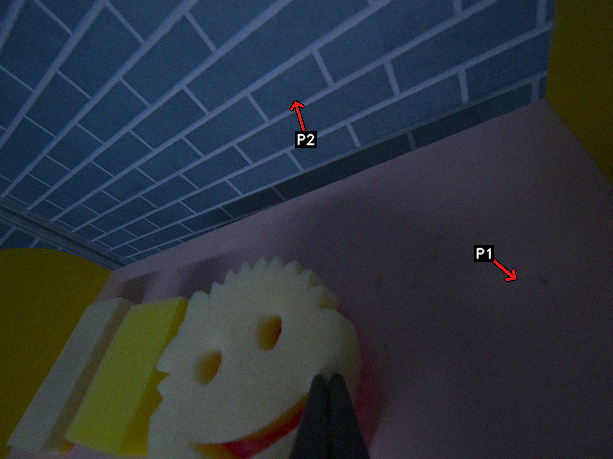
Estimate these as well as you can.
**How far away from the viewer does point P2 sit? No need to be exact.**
31 centimeters

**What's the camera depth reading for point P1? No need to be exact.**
11 centimeters

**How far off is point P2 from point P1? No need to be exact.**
28 centimeters

